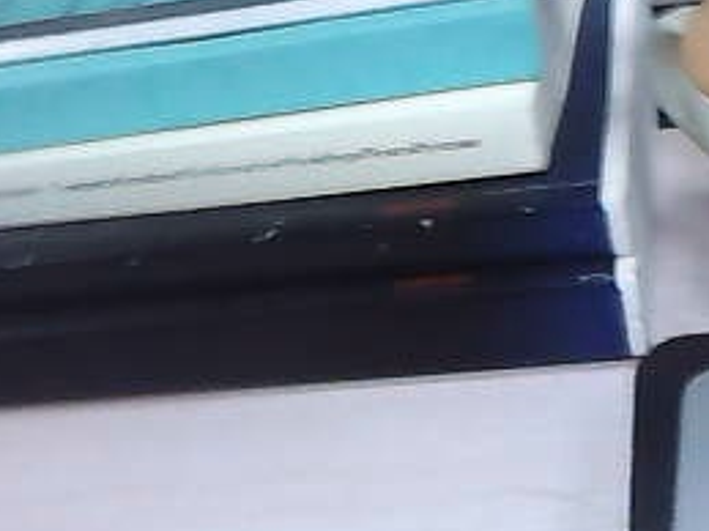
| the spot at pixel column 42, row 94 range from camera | 0.407 m |
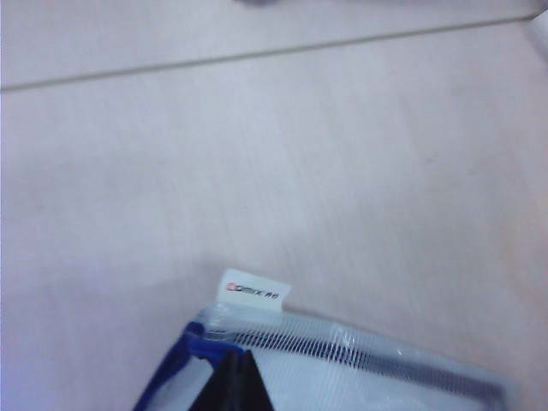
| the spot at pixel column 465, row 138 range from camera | 0.276 m |
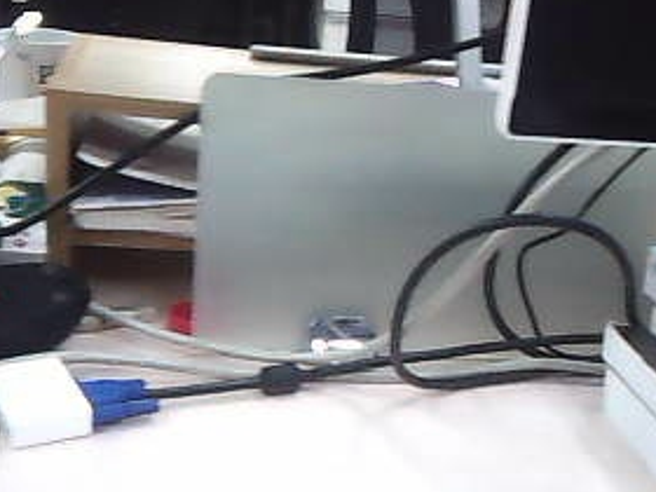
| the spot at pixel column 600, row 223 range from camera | 0.574 m |
